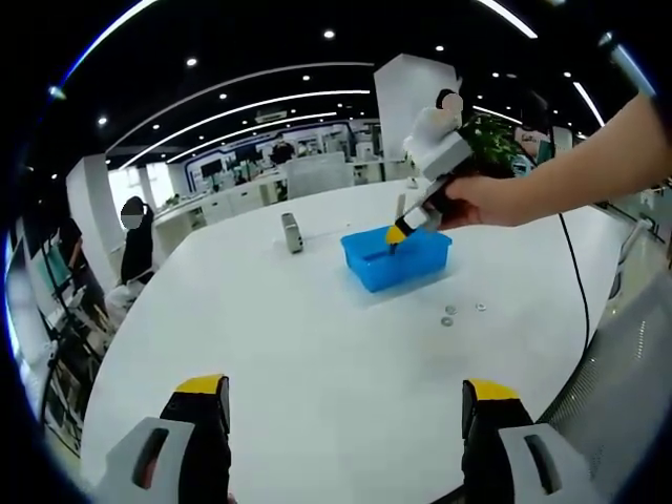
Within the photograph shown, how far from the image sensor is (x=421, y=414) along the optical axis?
0.172 m

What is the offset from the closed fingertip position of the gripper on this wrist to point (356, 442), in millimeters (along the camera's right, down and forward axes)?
(4, 95, 42)

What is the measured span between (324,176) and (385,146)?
7.621 feet

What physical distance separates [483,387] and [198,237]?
1.023m

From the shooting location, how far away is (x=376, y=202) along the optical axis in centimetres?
78.6

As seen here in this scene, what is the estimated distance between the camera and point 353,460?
0.142m

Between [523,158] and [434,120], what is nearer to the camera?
[434,120]

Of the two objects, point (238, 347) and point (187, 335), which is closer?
point (238, 347)

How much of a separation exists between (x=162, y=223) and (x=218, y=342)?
3.060 metres

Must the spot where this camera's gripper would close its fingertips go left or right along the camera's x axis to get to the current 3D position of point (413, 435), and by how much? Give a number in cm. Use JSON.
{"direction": "right", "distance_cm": 5.5}

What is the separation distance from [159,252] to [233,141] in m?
3.691

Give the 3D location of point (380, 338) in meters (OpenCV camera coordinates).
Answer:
(0.040, 0.082, 0.264)

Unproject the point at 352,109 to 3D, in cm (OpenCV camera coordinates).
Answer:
(9.6, -395.1, 432.5)

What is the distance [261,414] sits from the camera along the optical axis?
187mm

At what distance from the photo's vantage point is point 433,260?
1.165 ft

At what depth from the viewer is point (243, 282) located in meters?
0.419

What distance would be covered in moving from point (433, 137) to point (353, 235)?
244 mm

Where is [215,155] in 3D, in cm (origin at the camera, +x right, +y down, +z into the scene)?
(-333.7, -293.8, 428.5)

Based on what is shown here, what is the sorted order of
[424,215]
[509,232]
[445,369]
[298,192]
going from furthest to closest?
[298,192] → [509,232] → [424,215] → [445,369]

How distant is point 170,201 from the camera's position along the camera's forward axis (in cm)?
366.2

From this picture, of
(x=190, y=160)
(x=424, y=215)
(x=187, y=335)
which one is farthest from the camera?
(x=190, y=160)

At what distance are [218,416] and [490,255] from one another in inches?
18.89

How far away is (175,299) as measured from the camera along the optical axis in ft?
1.305

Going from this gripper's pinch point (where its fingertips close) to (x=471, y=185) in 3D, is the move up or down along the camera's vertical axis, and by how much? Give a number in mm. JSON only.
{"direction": "up", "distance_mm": 152}

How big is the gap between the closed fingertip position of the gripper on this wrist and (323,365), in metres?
0.137

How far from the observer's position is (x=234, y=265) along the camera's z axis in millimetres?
498
